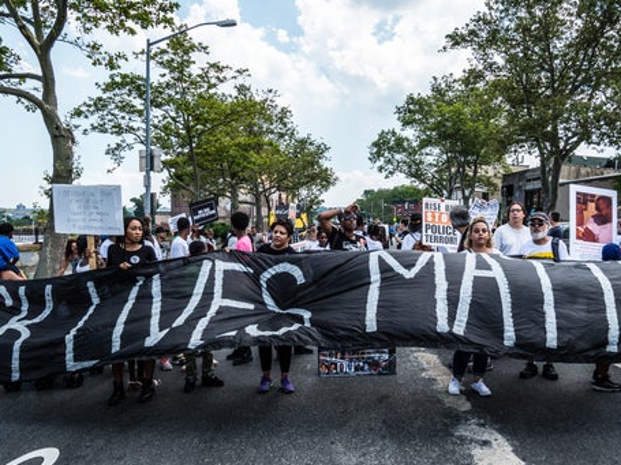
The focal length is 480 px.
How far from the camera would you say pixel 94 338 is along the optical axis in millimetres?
4205

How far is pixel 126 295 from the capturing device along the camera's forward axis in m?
4.45

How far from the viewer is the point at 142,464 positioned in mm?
3292

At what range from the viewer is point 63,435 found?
3.92m

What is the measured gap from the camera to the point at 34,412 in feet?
14.8

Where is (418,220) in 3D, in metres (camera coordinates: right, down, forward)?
(2.54, -0.27, 11.01)

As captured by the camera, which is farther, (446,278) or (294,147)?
(294,147)

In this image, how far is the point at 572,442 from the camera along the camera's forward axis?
3.20 metres

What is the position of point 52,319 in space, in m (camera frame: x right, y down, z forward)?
(-2.28, 0.80, 4.56)

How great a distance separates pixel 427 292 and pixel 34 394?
4.04 m

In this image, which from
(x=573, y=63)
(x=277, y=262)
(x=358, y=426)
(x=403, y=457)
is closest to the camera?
(x=403, y=457)

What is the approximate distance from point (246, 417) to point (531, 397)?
2603mm

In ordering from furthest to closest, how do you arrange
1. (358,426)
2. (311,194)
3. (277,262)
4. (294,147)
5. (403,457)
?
1. (311,194)
2. (294,147)
3. (277,262)
4. (358,426)
5. (403,457)

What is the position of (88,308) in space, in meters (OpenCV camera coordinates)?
(-1.96, 0.70, 4.52)

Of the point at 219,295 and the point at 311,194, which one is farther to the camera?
the point at 311,194

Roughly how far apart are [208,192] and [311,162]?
9779 millimetres

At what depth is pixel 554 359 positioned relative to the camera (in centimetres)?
349

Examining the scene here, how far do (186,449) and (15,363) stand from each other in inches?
72.8

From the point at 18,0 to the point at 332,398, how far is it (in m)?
12.0

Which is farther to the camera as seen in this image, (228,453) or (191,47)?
(191,47)

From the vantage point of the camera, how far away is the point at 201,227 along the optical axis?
11750 millimetres

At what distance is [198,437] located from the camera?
3700 mm

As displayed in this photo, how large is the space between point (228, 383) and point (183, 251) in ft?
9.19
